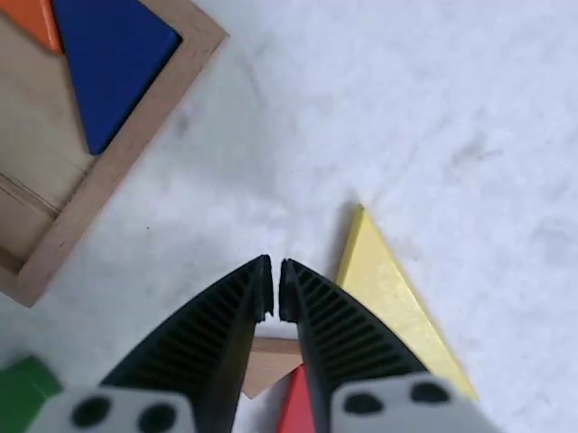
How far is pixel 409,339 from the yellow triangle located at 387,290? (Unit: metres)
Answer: 0.023 m
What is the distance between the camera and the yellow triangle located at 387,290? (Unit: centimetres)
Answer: 14.6 cm
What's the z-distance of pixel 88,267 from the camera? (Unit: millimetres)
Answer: 149 mm
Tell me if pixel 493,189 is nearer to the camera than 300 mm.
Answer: yes
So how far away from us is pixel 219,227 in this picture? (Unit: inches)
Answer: 5.8 in
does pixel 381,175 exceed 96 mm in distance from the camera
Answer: yes
